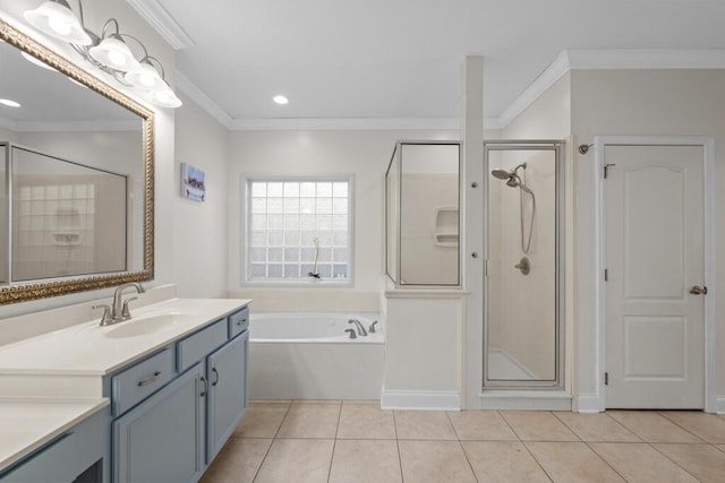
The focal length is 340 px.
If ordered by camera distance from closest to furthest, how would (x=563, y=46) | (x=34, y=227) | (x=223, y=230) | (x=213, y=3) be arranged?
(x=34, y=227) → (x=213, y=3) → (x=563, y=46) → (x=223, y=230)

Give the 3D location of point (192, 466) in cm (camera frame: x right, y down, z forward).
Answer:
(-78, 103, 155)

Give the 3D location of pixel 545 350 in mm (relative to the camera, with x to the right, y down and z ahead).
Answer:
(1515, 900, 2812)

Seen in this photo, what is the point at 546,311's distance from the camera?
2814 mm

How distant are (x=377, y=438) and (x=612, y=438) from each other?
1528 millimetres

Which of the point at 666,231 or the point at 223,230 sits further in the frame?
the point at 223,230

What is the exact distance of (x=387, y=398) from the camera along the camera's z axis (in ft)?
8.56

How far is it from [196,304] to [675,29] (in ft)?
11.9

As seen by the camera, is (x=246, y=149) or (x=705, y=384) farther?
(x=246, y=149)

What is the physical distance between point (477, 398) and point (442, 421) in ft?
1.19

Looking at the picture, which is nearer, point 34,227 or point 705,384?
point 34,227

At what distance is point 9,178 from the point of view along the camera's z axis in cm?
132

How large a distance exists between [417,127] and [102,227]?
309 centimetres

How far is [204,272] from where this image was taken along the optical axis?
3.31 m

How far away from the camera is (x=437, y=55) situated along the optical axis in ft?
8.46

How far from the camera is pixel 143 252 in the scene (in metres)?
2.10

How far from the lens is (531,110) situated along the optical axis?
3.18 m

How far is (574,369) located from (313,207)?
2955 millimetres

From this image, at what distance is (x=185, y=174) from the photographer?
9.46ft

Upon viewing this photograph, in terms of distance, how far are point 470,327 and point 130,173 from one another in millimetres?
2490

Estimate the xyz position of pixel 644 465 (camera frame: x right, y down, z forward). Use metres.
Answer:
(1.62, 1.29, 1.95)

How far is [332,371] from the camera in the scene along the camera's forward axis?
2764 millimetres

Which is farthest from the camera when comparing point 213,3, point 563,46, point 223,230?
point 223,230
